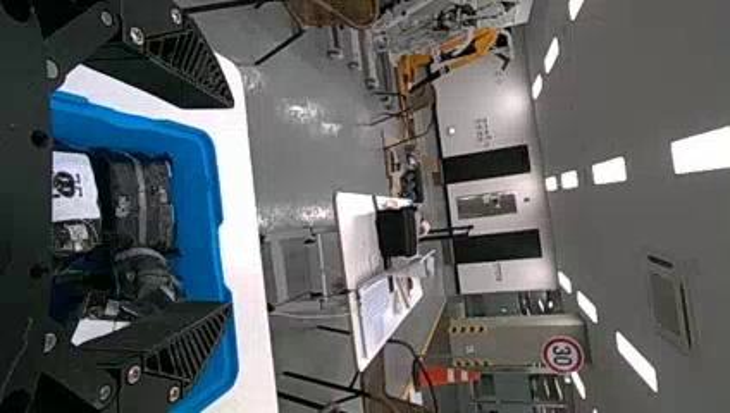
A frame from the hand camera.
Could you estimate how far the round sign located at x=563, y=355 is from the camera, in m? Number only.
4.36
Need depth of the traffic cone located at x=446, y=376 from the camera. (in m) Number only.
4.60
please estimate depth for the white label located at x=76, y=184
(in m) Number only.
0.34
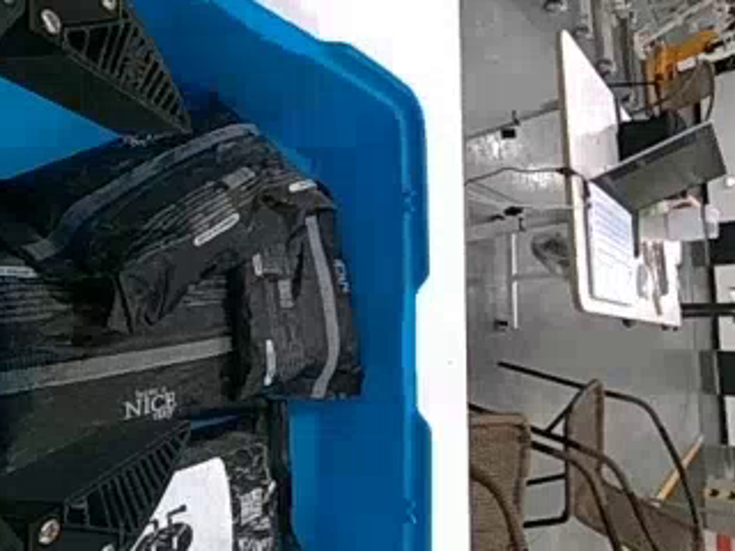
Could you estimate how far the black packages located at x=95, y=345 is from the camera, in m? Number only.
0.19
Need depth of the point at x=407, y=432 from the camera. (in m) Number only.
0.29
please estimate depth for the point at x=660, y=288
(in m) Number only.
1.54
